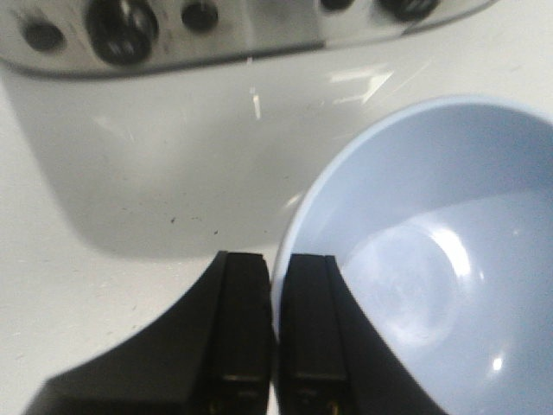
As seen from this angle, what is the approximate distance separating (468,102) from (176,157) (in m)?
0.142

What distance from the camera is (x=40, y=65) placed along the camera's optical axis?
0.181m

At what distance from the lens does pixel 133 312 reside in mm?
211

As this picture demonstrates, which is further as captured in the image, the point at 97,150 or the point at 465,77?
the point at 465,77

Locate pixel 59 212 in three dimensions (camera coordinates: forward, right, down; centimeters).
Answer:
(21.4, -10.9, 1.2)

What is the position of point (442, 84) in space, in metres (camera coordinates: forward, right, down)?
(0.237, 0.092, -0.058)

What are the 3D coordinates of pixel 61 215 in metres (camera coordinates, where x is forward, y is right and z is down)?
(0.214, -0.108, 0.014)

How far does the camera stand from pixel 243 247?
219mm

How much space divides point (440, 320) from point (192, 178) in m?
0.135

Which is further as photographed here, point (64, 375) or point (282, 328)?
point (282, 328)

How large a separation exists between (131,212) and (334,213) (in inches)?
4.42

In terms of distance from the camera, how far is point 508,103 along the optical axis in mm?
140

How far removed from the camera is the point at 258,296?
9.5 cm

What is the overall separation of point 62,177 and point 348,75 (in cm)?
15.9

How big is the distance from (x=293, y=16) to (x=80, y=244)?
0.149 metres

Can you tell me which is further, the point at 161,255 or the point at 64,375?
the point at 161,255

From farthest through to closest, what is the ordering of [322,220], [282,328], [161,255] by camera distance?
1. [161,255]
2. [322,220]
3. [282,328]

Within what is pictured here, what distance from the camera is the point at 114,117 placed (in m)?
0.221

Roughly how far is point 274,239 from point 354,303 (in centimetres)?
12.9

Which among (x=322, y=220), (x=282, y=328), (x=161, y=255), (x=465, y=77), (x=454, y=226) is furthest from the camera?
(x=465, y=77)

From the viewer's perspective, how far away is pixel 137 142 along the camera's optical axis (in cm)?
22.0

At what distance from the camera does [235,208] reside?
0.221 metres

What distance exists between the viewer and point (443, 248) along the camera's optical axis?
18.5cm
